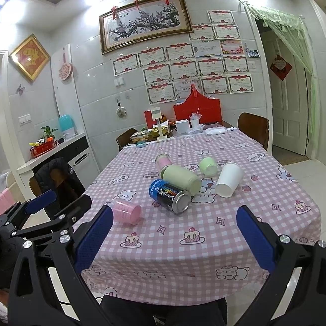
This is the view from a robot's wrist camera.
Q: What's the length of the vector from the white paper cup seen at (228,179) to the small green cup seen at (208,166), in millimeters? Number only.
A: 119
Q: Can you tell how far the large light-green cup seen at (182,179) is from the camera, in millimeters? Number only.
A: 431
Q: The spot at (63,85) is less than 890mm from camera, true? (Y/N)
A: N
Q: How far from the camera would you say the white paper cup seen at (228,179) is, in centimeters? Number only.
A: 38.7
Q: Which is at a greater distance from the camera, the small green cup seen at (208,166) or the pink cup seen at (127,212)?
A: small green cup
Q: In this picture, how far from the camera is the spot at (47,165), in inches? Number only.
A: 39.2
